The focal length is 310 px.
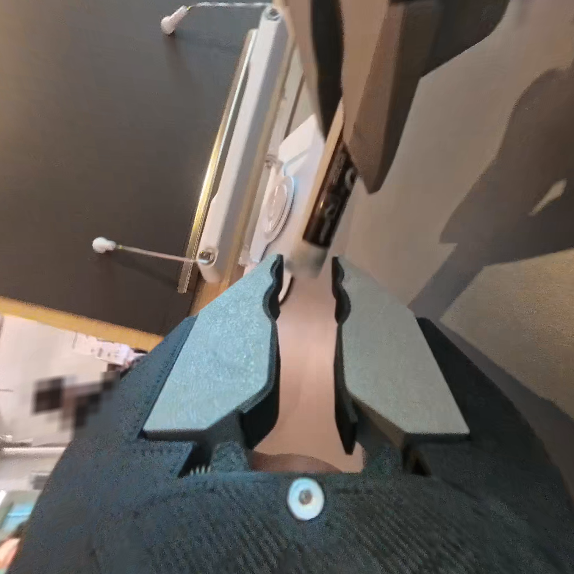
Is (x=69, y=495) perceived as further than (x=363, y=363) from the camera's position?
No

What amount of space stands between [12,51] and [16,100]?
0.151 ft

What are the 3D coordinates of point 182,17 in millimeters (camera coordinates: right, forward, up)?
(-80, 247, 211)

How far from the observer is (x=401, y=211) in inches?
7.22

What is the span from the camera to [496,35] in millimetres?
149

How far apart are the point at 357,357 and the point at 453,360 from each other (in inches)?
0.99

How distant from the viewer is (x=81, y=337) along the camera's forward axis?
3.116 meters

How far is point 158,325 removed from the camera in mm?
234

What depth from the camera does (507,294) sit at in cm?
11.6

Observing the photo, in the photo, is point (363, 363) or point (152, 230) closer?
point (363, 363)

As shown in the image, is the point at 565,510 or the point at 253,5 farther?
the point at 253,5

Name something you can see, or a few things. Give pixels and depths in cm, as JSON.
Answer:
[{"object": "black screen", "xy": [63, 119], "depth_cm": 26.0}]

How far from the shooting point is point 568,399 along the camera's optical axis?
0.299 feet

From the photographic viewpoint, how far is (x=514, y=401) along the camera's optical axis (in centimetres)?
10.5

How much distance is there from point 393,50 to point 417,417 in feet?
0.303

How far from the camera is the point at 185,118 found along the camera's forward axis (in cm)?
24.7

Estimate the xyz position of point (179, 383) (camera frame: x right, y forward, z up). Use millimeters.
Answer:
(-25, 76, -24)

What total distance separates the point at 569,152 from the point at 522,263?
4.4 centimetres
